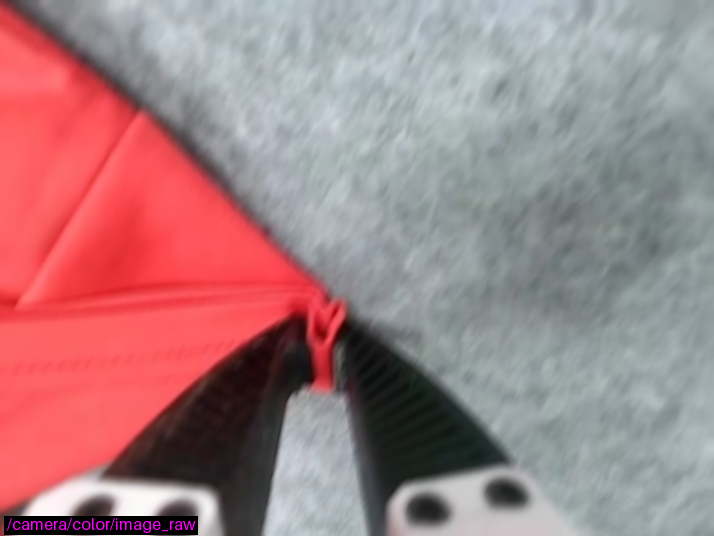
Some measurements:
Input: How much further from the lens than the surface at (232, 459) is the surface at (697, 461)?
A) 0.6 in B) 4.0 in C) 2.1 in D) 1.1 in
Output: C
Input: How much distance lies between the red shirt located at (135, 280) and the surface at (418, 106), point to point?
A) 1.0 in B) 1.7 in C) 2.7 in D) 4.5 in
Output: C
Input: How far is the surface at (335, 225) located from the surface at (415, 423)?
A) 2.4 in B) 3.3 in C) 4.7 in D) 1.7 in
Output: D
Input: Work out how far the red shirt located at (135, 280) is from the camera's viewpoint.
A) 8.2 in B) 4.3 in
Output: B
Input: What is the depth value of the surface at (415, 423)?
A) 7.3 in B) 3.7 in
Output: B
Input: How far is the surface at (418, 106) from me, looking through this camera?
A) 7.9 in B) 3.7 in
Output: B
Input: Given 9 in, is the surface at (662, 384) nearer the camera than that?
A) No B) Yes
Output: B
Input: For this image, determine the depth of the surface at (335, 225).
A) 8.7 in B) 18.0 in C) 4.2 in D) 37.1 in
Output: C
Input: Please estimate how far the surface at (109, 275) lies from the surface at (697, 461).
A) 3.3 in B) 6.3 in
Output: B
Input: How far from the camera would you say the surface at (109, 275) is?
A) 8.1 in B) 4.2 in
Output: B
